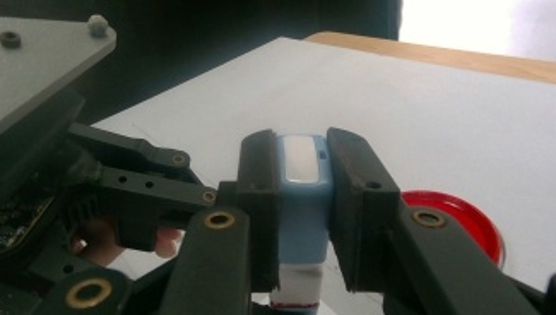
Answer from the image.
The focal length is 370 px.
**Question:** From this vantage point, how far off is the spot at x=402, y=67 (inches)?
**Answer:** 17.5

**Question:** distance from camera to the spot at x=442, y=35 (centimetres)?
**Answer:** 155.1

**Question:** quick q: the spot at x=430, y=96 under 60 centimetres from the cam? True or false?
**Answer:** True.

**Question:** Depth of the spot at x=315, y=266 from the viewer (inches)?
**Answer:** 3.8

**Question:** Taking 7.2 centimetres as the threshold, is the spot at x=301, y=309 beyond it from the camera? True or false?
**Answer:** True.

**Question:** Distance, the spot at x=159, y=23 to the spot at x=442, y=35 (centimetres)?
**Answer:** 114.8

